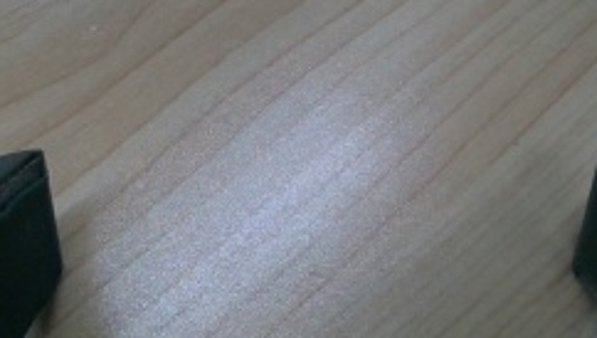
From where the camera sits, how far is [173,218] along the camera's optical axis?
10.0 cm

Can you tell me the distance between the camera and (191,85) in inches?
4.38

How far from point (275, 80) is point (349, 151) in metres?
0.022

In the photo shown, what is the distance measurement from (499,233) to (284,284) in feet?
0.137

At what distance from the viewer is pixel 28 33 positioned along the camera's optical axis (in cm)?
11.5

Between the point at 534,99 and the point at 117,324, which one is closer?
the point at 117,324

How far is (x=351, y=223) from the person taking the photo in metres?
0.101

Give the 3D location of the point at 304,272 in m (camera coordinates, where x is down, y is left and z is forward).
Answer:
(0.019, -0.001, 0.097)

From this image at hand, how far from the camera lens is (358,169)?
106mm

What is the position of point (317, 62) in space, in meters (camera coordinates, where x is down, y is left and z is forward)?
(-0.023, -0.004, 0.115)

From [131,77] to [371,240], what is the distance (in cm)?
5.9

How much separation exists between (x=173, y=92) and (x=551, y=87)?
0.261 feet

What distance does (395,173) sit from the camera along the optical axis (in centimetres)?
10.5

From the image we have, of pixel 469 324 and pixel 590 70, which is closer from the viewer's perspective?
pixel 469 324

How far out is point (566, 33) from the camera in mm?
121

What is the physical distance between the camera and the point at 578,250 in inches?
3.82

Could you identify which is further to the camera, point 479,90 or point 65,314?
point 479,90

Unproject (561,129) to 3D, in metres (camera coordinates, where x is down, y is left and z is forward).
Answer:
(-0.008, -0.054, 0.111)

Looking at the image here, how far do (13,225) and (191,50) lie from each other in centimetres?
5.7

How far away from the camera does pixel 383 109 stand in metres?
0.111

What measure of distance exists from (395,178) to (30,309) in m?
0.067
